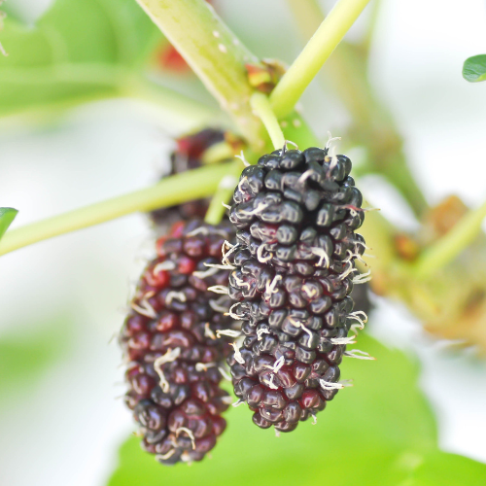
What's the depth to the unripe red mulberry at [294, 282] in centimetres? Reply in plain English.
The depth is 8.5cm.
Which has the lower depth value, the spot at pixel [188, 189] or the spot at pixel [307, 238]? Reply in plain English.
Pretty sure it's the spot at pixel [307, 238].
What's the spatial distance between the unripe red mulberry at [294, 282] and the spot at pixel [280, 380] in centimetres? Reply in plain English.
1.0cm
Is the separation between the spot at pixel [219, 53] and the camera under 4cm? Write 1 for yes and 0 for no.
0
